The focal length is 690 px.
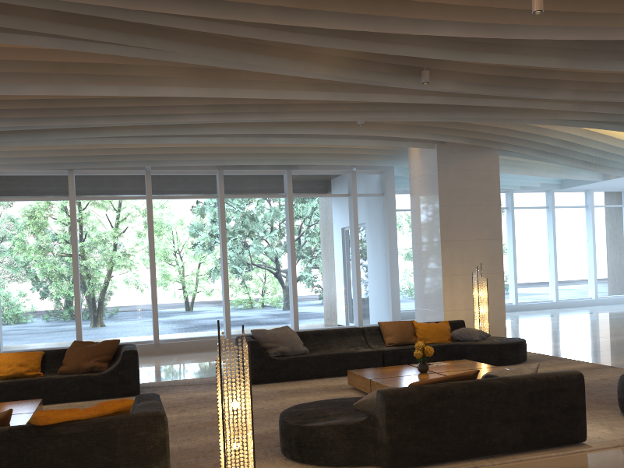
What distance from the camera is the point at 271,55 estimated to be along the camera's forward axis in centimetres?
694

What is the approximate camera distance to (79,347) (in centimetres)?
887

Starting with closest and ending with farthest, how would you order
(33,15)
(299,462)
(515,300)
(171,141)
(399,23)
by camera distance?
(299,462) < (33,15) < (399,23) < (171,141) < (515,300)

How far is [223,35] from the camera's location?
21.7 ft

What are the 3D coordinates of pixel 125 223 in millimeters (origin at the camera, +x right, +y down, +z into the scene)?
(-3553, -199, 13379)

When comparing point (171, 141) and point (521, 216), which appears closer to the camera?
point (171, 141)

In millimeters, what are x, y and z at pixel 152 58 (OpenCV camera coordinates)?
(-1486, -1636, 6625)

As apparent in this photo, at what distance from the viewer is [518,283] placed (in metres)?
20.0

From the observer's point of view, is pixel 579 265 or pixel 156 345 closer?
pixel 156 345

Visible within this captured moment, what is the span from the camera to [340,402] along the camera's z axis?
573 cm

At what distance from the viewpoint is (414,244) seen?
13289 millimetres

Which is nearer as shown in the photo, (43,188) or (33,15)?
(33,15)

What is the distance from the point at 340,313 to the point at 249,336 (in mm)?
5119

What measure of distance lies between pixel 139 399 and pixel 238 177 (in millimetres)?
9351

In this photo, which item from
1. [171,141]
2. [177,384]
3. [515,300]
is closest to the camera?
[177,384]

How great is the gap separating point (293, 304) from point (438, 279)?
317cm

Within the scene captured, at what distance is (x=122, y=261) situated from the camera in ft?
43.7

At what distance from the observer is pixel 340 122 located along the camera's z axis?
415 inches

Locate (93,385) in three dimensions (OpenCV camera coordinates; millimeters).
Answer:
(-2618, 1817, 8292)

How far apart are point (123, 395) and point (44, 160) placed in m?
5.84

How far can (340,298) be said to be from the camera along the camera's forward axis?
1443cm

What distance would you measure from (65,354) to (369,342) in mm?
4122

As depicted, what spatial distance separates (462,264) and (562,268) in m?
9.44
